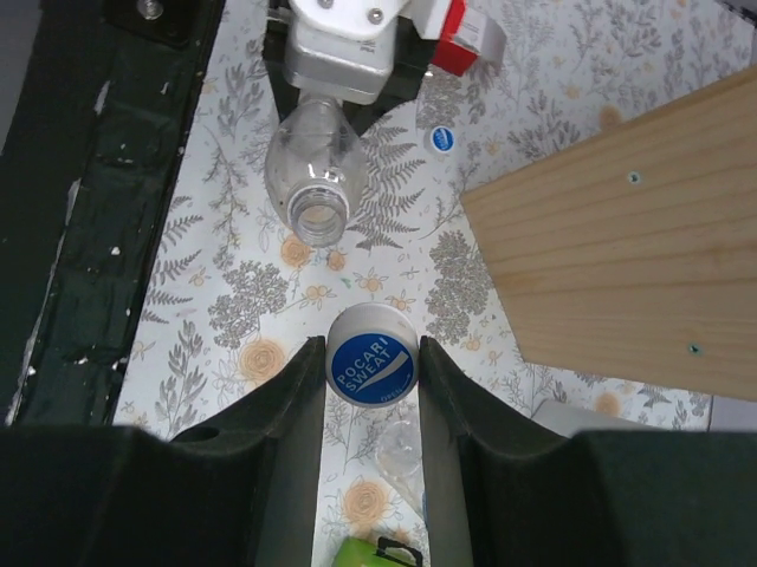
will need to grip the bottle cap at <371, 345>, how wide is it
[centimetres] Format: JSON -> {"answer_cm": 2.7}
